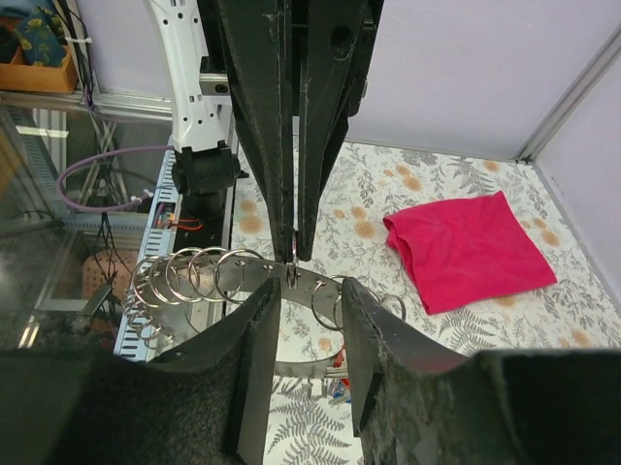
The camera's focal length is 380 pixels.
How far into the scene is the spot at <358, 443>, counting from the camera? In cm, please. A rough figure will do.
Estimated at 9 cm.
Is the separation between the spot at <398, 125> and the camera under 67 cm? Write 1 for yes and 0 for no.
0
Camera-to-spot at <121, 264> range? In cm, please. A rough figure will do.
Maybe 55 cm.
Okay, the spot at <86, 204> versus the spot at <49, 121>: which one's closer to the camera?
The spot at <86, 204>, by the look of it.
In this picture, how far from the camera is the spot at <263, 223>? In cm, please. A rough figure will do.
Estimated at 65 cm.
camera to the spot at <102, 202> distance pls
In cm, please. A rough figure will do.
The spot at <102, 202> sits about 61 cm away.
